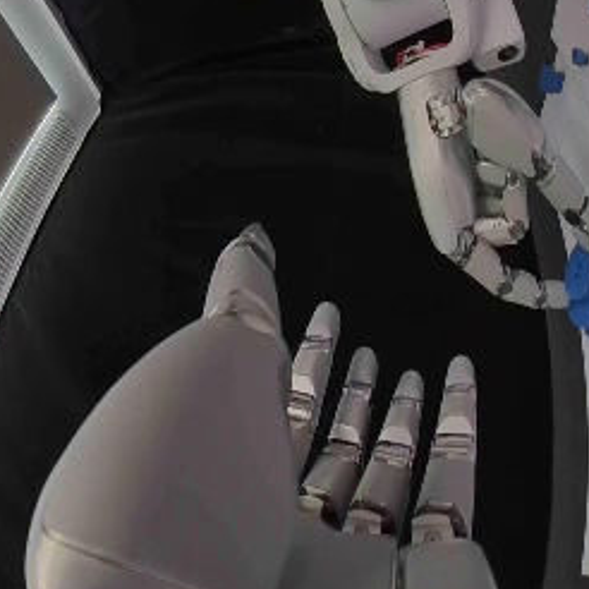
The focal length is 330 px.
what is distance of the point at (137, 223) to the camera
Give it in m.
0.824 m
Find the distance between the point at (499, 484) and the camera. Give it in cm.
42.6 cm
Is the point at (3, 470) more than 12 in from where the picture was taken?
yes
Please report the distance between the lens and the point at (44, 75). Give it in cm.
103.2 cm
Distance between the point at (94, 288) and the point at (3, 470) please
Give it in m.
0.528 m
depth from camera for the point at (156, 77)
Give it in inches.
45.1 in
